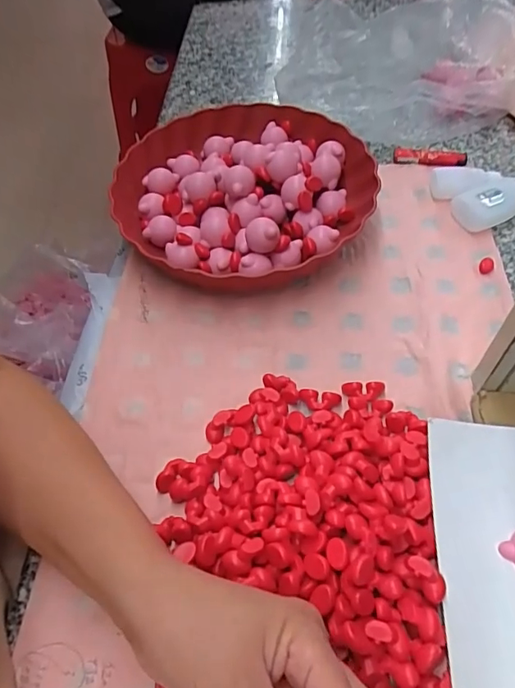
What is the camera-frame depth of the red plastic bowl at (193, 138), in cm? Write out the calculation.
Opposite edges: (108, 195), (378, 193)
Real span across the view ≈ 26.4 cm
Span in the image = sqrt((378 - 108)^2 + (195 - 193)^2) = 270 px
Focal length ≈ 480 px
Distance = focal length * real span / span in the image = 480 * 26.4 / 270 = 46.9 cm
